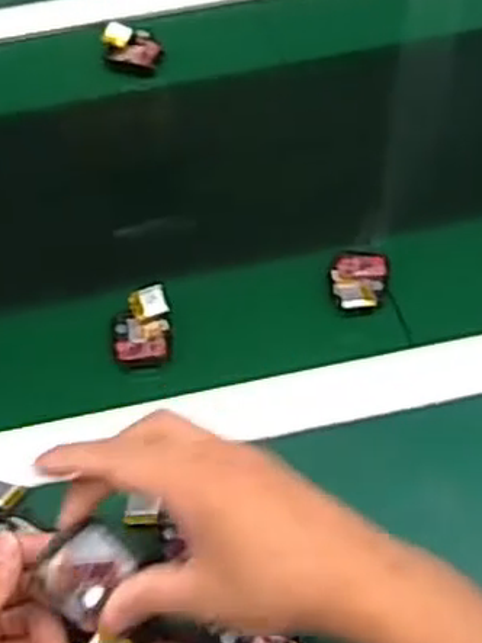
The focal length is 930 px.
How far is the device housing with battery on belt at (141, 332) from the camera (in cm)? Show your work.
Opposite edges: (142, 288), (142, 368)
Physical size ≈ 5.2 cm
Size in pixels = 368 - 288 = 80 px
Distance = focal length · physical size / size in pixels = 930 · 5.2 / 80 = 60.5 cm
